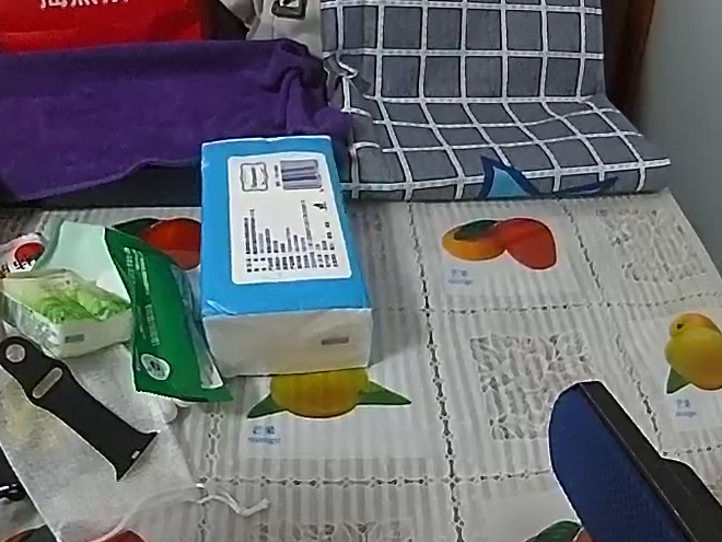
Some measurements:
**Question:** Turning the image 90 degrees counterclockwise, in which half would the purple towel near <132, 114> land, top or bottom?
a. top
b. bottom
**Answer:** b

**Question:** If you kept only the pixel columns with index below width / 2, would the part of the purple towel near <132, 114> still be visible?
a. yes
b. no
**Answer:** a

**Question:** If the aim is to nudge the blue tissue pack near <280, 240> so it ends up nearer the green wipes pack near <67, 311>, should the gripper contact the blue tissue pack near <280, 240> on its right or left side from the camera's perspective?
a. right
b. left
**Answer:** a

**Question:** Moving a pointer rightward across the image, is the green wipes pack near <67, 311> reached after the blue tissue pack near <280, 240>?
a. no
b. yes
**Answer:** a

